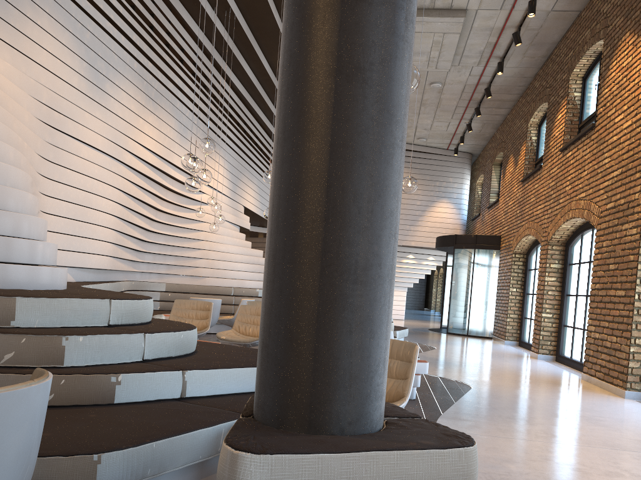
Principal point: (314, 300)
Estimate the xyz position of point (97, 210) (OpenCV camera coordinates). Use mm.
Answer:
(-2655, -1091, 6780)

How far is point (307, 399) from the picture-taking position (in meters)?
1.42

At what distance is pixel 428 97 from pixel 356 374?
1422 centimetres

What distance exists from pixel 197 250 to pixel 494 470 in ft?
27.5

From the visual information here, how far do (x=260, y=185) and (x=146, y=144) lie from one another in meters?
7.13

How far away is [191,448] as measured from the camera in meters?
2.56

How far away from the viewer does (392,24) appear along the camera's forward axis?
4.67ft

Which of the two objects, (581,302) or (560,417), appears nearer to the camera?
(560,417)

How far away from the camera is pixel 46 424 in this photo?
2.49 meters

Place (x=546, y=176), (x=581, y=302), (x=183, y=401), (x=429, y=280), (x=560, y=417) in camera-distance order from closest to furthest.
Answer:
(x=183, y=401) → (x=560, y=417) → (x=581, y=302) → (x=546, y=176) → (x=429, y=280)

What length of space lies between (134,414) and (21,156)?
286cm

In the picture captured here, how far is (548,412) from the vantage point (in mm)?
5500

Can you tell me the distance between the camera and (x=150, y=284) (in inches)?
408

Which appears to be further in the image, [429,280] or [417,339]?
[429,280]

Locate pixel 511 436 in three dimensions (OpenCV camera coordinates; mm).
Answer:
(1573, 1095, 4406)

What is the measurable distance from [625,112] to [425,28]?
4.39 metres

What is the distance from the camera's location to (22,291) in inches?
134

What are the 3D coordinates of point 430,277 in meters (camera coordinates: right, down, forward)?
(7.53, -1.45, 35.56)

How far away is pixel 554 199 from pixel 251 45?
253 inches

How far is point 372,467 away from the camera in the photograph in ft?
4.29

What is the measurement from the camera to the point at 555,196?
10173mm

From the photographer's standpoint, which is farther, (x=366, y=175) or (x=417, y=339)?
(x=417, y=339)

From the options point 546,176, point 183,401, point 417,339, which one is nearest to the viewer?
point 183,401
